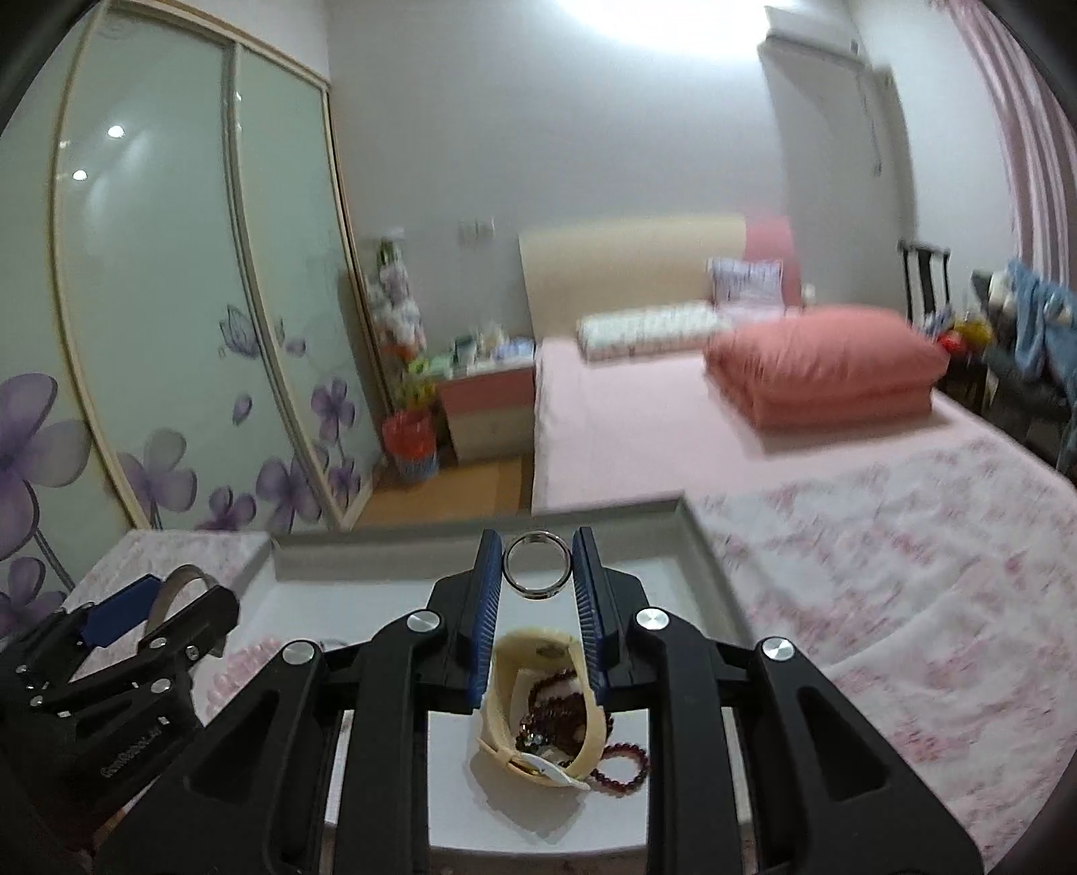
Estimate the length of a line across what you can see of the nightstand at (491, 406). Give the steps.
Real span: about 41.6 cm
Edges: (484, 371), (502, 456)
Apparent span = sqrt((502 - 484)^2 + (456 - 371)^2) = 87 px
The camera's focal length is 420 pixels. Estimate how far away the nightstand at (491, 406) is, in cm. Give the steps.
Depth = focal length * real span / apparent span = 420 * 41.6 / 87 = 200.8 cm
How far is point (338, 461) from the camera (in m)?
1.662
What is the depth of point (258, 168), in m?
1.088
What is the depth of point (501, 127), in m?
1.635
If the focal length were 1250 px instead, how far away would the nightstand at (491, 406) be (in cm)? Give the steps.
Depth = focal length * real span / apparent span = 1250 * 41.6 / 87 = 597.7 cm
